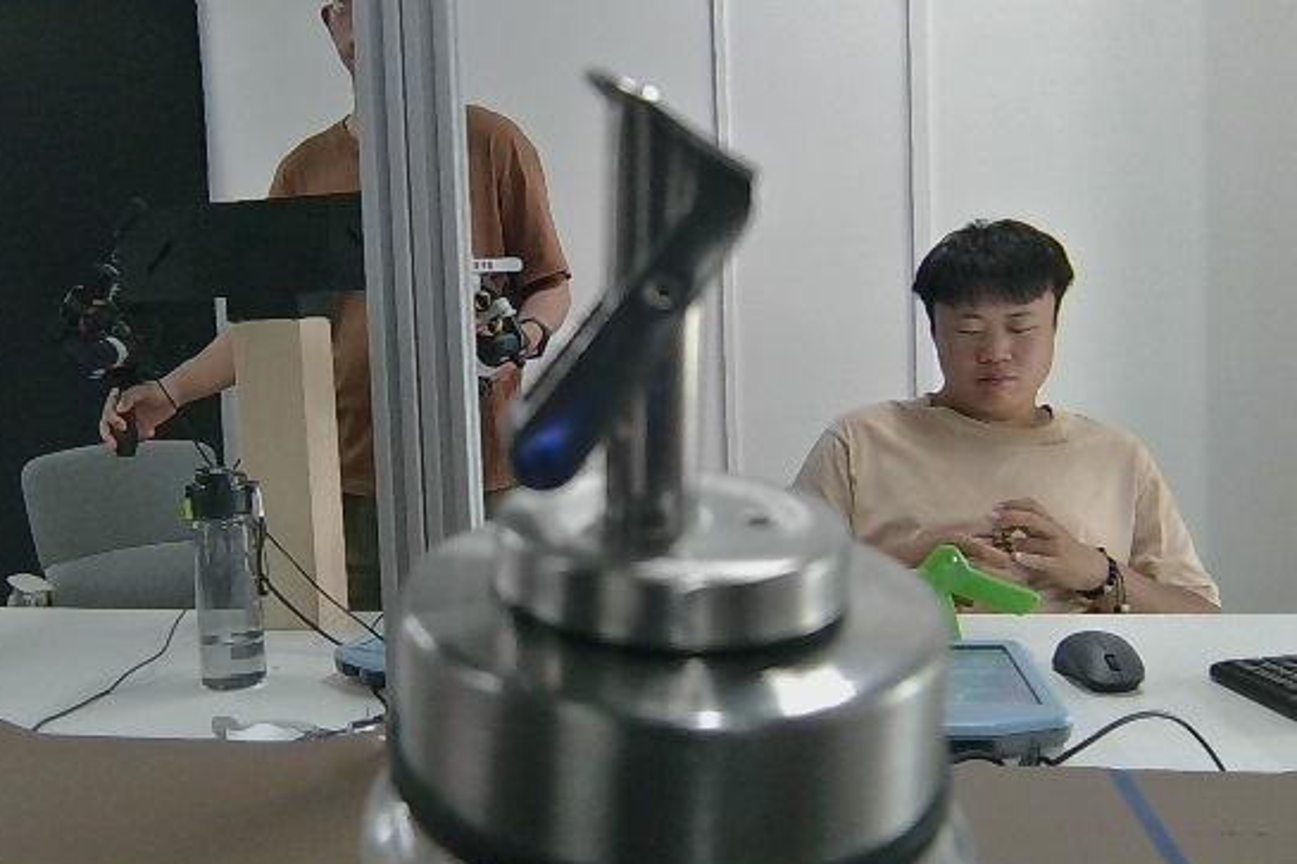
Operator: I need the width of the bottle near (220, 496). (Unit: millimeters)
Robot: Roughly 65 millimeters.
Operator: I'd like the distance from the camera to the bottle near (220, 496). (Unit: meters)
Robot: 1.175 meters.
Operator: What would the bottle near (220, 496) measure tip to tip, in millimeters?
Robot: 237 millimeters.
